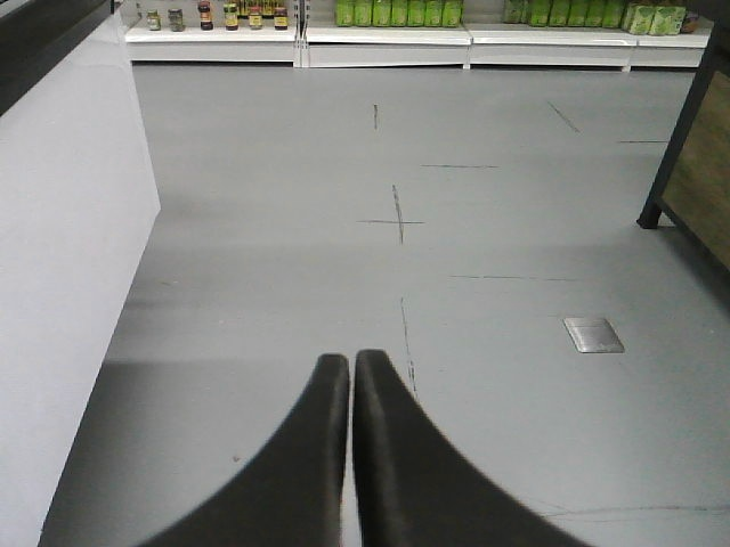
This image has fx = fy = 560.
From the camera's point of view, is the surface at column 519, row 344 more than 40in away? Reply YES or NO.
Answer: YES.
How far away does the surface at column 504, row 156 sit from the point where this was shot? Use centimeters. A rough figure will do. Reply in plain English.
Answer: The distance from the camera to the surface at column 504, row 156 is 228cm.
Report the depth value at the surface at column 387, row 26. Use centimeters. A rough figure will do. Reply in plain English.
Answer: In camera coordinates, the surface at column 387, row 26 has a depth of 325cm.
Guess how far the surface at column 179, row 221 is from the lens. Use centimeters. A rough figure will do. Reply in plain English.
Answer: The camera is separated from the surface at column 179, row 221 by 184cm.
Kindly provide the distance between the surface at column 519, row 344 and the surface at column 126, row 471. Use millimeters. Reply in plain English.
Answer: A string stretched from the surface at column 519, row 344 to the surface at column 126, row 471 would measure 926mm.
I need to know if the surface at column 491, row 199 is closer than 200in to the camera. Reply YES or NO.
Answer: YES.
